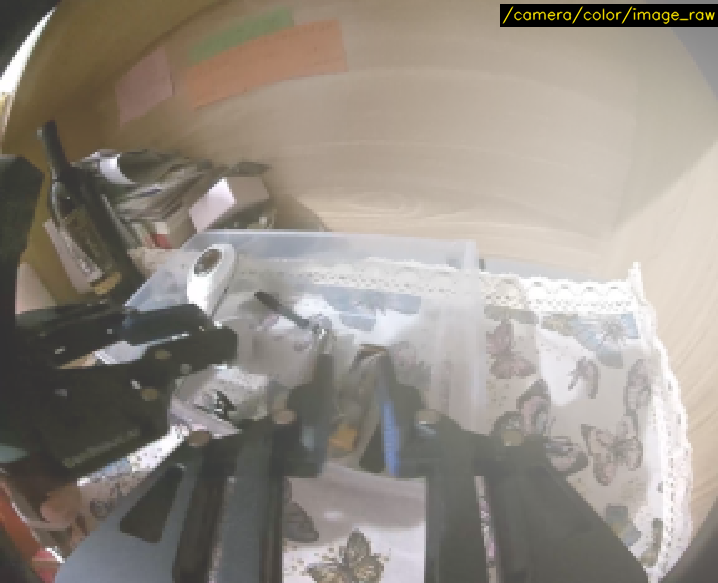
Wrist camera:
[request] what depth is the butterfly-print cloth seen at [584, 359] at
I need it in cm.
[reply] about 17.0 centimetres
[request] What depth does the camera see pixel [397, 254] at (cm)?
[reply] about 20.7 centimetres
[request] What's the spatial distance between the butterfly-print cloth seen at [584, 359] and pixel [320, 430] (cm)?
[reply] about 22.7 centimetres
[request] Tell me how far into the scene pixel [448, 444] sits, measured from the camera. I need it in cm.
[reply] about 6.7 centimetres
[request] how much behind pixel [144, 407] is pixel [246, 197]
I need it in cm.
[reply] about 20.8 centimetres
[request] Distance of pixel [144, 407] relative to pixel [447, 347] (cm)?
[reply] about 20.0 centimetres
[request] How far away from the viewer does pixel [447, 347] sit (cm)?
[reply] about 20.7 centimetres
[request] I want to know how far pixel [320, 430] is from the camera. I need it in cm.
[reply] about 7.8 centimetres
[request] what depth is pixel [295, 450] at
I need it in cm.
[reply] about 7.2 centimetres
